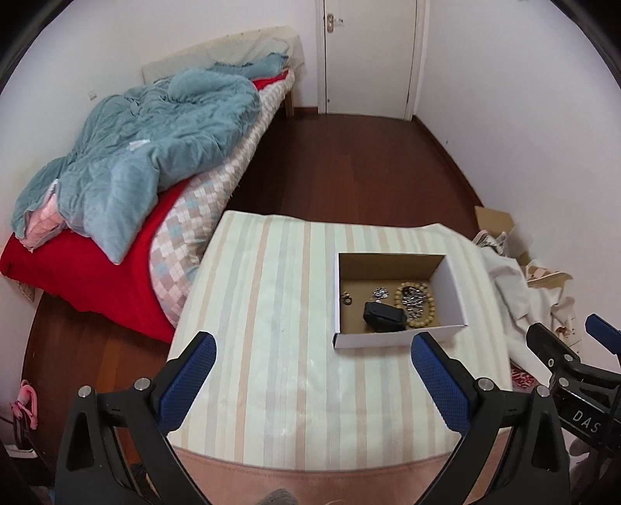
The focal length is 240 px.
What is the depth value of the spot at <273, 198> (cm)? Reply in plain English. The distance between the lens and the spot at <273, 198> is 119.9 centimeters.
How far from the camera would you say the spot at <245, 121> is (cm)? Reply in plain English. From where the picture was taken, the spot at <245, 121> is about 74.2 centimeters away.
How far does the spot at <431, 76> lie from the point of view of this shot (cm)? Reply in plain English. The estimated depth of the spot at <431, 76> from the camera is 134.9 centimeters.
